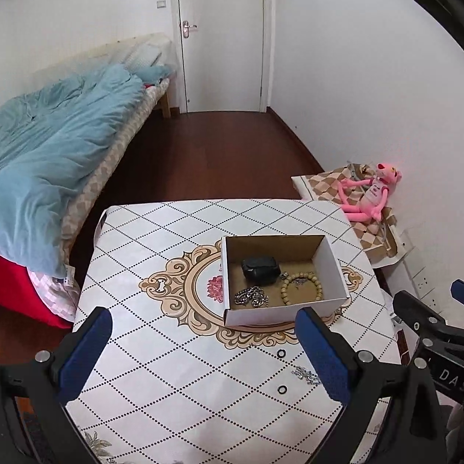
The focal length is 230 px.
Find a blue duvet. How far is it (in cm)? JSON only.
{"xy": [27, 166], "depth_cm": 39.2}
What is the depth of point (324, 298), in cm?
34.3
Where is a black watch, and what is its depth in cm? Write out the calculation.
Location: (261, 269)
Edge pixels: (243, 274), (280, 267)
Size in the image = sqrt((280 - 243)^2 + (274 - 267)^2) = 38 px
True size: about 6.0 cm
Distance = focal length * true size / size in the image = 230 * 6.0 / 38 = 36.3 cm
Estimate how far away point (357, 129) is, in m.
0.82
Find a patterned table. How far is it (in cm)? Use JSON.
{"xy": [163, 361], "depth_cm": 29.7}
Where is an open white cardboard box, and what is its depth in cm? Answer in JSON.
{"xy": [333, 272], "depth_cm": 31.6}
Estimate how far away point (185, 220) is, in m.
0.48
